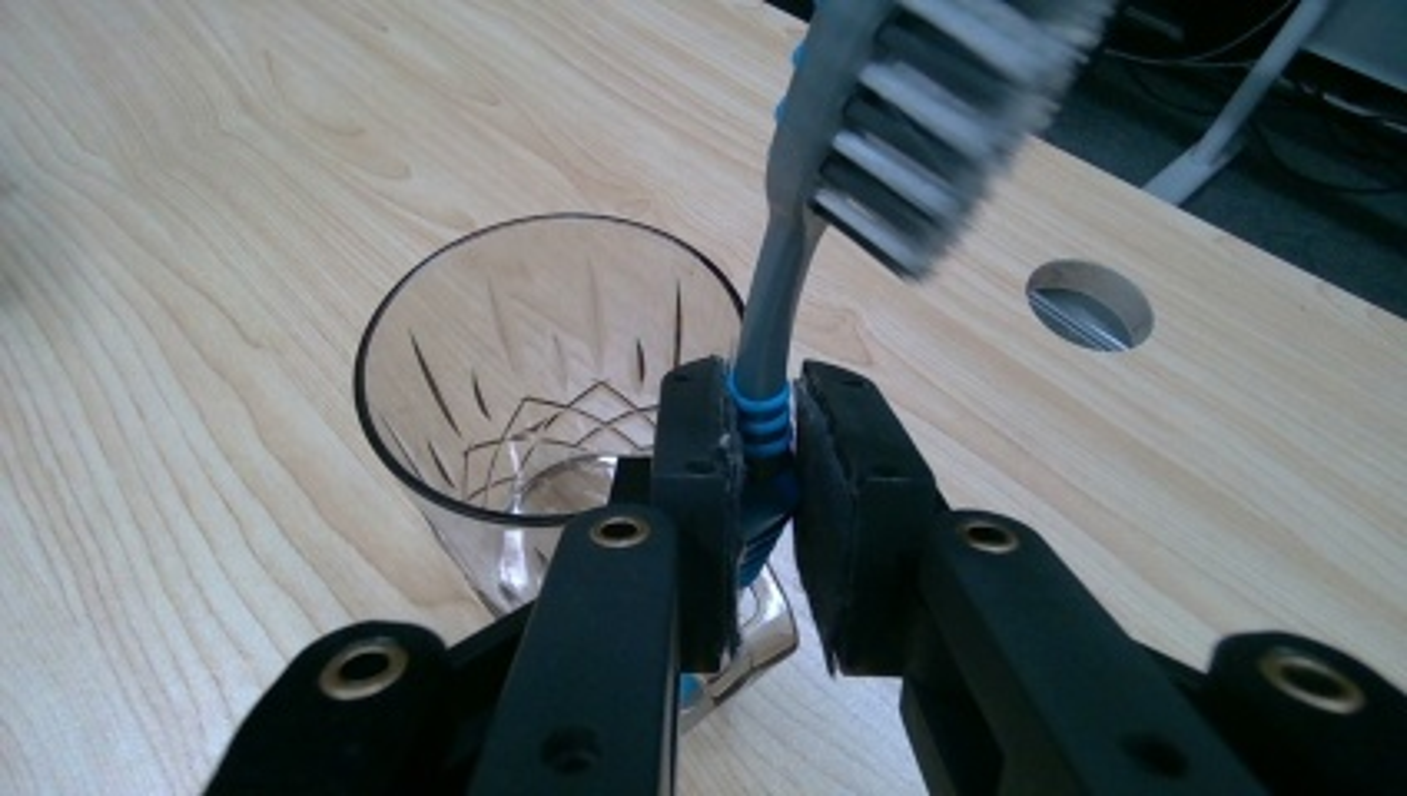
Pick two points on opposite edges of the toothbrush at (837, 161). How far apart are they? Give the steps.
Real size ≈ 2.4 cm
Edge pixels: (776, 113), (943, 244)
Size in pixels = √((943 - 776)² + (244 - 113)²) = 212 px
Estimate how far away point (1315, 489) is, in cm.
24.4
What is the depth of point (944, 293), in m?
0.29
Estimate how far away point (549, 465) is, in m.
0.23
